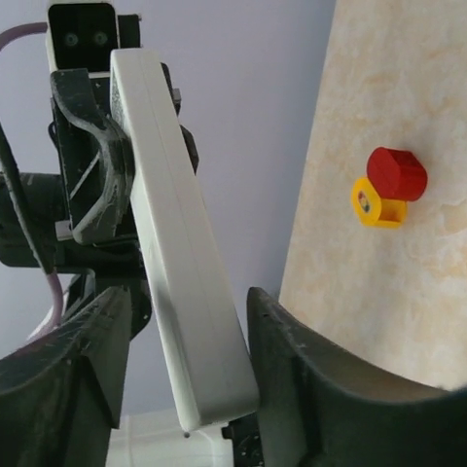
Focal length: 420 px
Question: In which lateral direction, left or right, does the red cylinder at x=397, y=173 sit relative to the gripper?
Answer: For the red cylinder at x=397, y=173, it's right.

Question: In which lateral direction, left or right, does the yellow block at x=374, y=206 sit relative to the gripper?
Answer: For the yellow block at x=374, y=206, it's right.

Question: Moving forward 49 cm along where it's aimed, does the hand stay short of the yellow block at x=374, y=206?
Answer: no

Question: How far in front of the tool tip does the red cylinder at x=397, y=173 sit along the tool axis, ignoring sideways offset (centimetres)?
Answer: 22.9 cm more.

